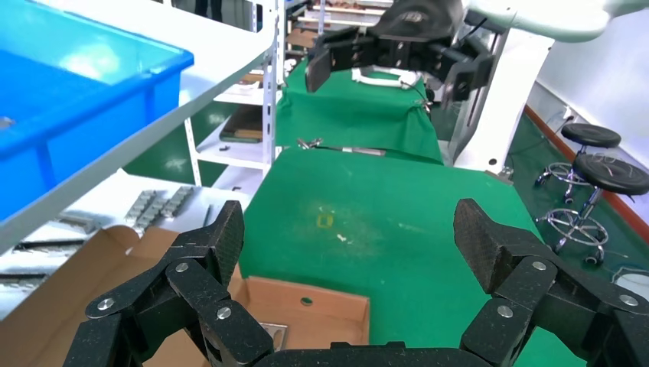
What is the depth value of point column 188, row 236 in m? Number only.
Answer: 0.13
What is the depth value of point column 520, row 66 in m? Number only.
Answer: 1.55
What is the depth value of point column 631, row 40 in m? Number only.
Answer: 2.24
What is the depth value of point column 316, row 219 in m? Number only.
Answer: 0.65
What is the depth value of point column 44, row 21 in m? Number only.
Answer: 0.37
